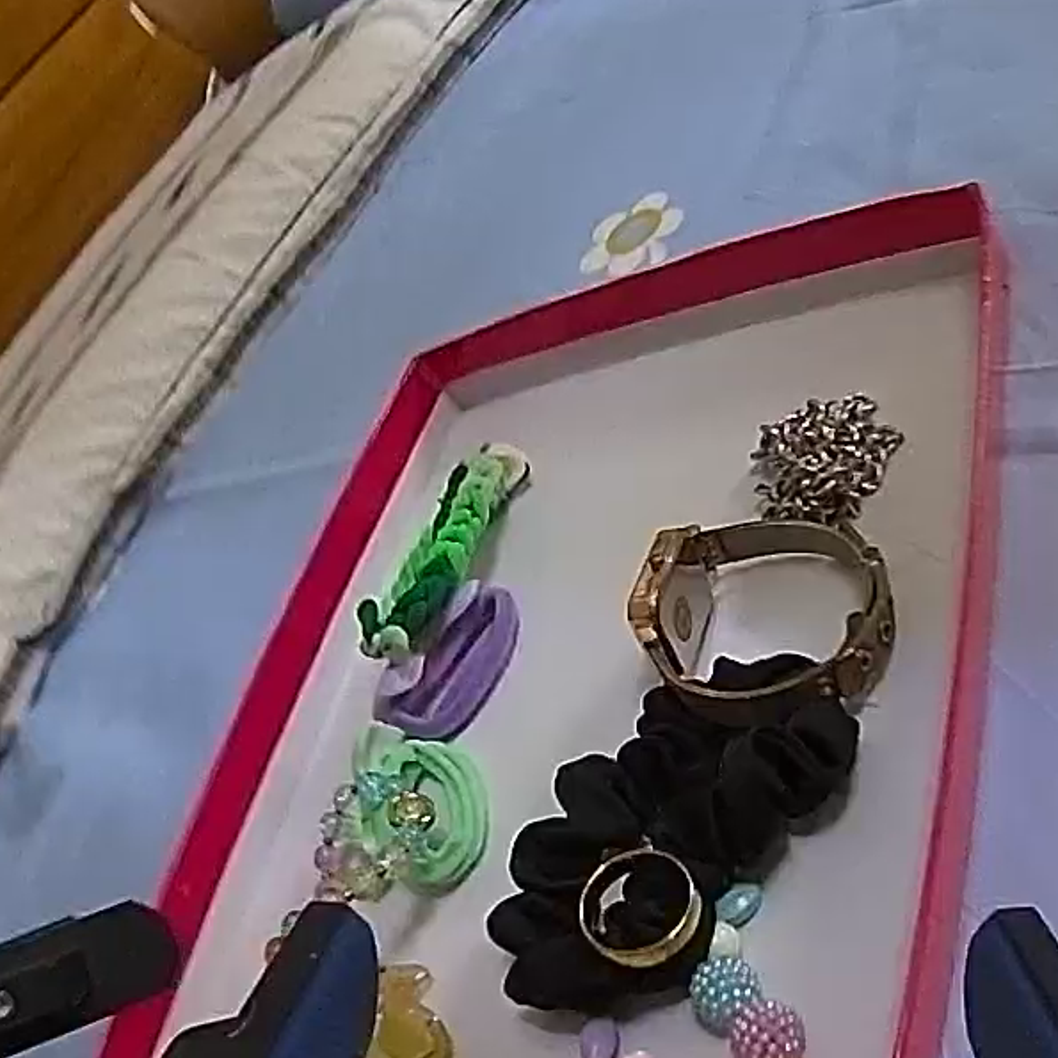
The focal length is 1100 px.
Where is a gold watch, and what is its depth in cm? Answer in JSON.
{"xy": [671, 598], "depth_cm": 25.0}
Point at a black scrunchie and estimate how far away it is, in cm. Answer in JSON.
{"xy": [701, 792], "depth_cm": 21.7}
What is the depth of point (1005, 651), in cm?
21.6
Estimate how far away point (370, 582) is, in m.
0.347
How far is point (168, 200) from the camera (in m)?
0.703
